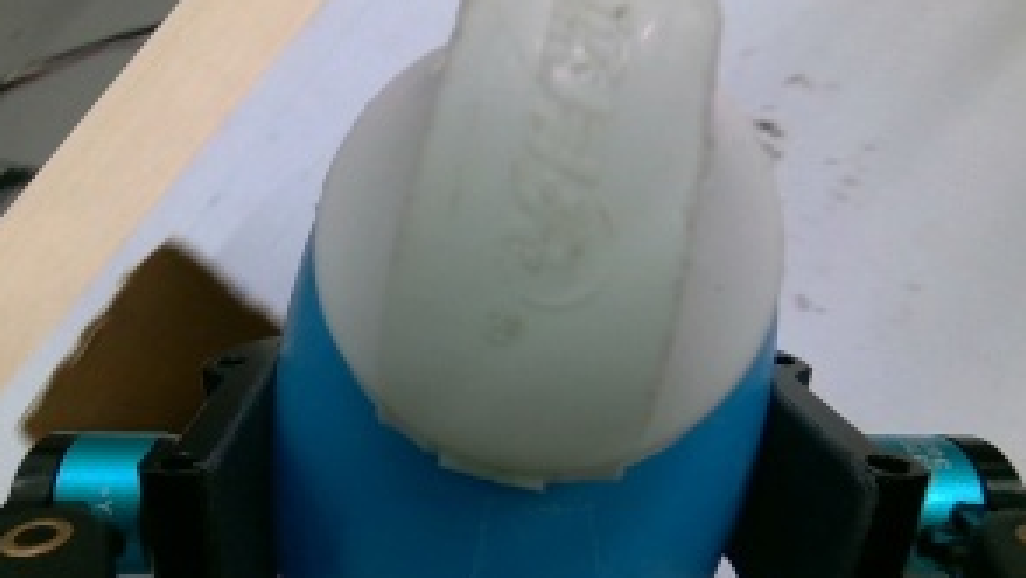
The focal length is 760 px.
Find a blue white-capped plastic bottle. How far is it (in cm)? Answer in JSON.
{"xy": [530, 345], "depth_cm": 6.7}
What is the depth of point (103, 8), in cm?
160.0
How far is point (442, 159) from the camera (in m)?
0.065
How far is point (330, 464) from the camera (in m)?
0.083
